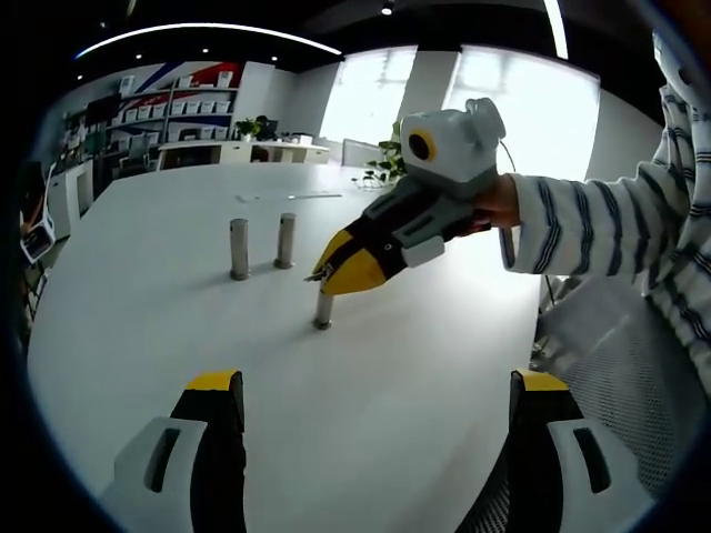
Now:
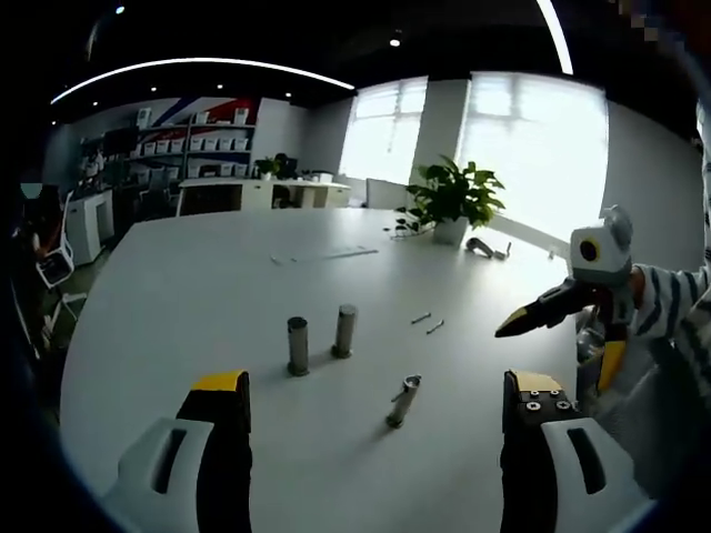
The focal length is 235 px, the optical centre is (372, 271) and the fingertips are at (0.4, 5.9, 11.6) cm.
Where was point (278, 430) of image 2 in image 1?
[208, 324]
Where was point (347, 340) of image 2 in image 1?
[287, 249]
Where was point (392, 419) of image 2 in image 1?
[318, 320]
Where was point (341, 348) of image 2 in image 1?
[282, 258]
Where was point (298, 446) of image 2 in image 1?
[222, 338]
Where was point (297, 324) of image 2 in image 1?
[237, 225]
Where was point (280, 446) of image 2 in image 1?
[206, 338]
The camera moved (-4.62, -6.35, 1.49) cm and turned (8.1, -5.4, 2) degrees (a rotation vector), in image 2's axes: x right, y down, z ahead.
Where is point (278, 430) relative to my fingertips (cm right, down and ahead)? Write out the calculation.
Match in image 1: (208, 324)
Lens distortion: too large to triangulate
Depth by eye ≈ 15.9 cm
Right of the camera ≈ -8.2 cm
Down from the camera ≈ 13.9 cm
From the fingertips = (right, down, depth) − fingertips = (-8.2, 13.9, 15.9) − (0.4, 5.9, 11.6) = (-8.6, 8.0, 4.3) cm
Is that point where the fingertips would close? no
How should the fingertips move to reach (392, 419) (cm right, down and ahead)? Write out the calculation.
Match in image 1: (318, 320)
Lens distortion: too large to triangulate
Depth by eye ≈ 18.6 cm
Right of the camera ≈ 1.9 cm
Down from the camera ≈ 13.6 cm
From the fingertips = (right, down, depth) − fingertips = (1.9, 13.6, 18.6) − (0.4, 5.9, 11.6) = (1.5, 7.7, 7.0) cm
Is that point where the fingertips would close? no
